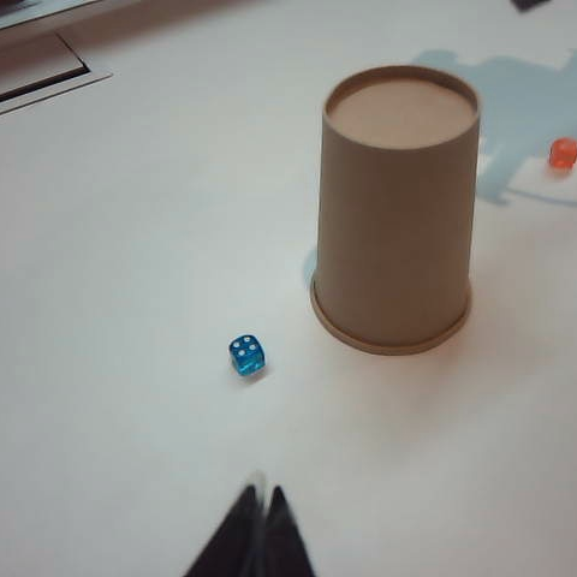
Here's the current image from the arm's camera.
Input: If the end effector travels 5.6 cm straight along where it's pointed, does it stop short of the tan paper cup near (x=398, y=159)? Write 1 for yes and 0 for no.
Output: 1
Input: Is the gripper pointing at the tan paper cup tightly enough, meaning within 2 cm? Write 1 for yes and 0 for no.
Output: 0
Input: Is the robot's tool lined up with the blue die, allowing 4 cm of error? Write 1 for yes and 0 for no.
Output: 0
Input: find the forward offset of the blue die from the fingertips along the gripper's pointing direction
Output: 11.5 cm.
